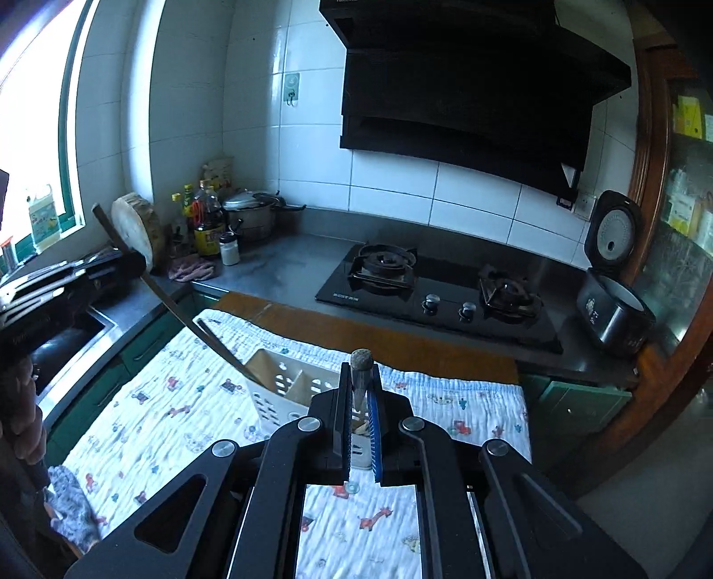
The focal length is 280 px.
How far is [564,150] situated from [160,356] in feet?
4.360

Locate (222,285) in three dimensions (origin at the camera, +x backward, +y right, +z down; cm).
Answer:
(-78.0, -41.1, -5.5)

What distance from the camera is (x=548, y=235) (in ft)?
2.869

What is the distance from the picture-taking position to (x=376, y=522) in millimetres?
286

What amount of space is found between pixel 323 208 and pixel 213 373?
81.7cm

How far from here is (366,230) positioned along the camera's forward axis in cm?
108.1

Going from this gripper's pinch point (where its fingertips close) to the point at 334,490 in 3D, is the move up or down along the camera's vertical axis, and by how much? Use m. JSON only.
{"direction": "down", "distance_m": 0.231}

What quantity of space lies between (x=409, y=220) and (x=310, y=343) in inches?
26.84

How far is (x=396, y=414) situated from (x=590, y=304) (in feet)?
3.107

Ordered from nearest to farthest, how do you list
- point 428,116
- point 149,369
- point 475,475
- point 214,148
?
point 475,475 < point 149,369 < point 428,116 < point 214,148

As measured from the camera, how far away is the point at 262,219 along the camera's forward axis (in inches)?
39.53

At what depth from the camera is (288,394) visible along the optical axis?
0.342 m

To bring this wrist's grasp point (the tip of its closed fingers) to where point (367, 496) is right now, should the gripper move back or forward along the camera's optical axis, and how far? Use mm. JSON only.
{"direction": "forward", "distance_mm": 192}

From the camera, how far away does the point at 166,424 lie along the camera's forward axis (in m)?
0.368

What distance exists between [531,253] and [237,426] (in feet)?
3.664

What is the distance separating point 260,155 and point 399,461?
4.162 feet

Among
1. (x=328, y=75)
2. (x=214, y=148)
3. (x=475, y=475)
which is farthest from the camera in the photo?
(x=214, y=148)

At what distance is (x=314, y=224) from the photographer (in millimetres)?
1124

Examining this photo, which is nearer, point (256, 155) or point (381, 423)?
point (381, 423)

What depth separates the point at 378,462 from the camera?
7.0 centimetres

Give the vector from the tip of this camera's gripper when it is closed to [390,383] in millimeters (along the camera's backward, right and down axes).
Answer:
(-379, 66, 117)

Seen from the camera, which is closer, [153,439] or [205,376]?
[153,439]

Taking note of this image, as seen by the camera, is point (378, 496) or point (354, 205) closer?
point (378, 496)

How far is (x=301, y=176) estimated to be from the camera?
1.051 m

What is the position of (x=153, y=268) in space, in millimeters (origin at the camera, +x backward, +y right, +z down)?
(-785, -721, -124)

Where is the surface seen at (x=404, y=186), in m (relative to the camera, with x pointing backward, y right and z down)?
(-0.966, 0.187, -0.445)

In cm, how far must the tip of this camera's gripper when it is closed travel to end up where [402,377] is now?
41.7
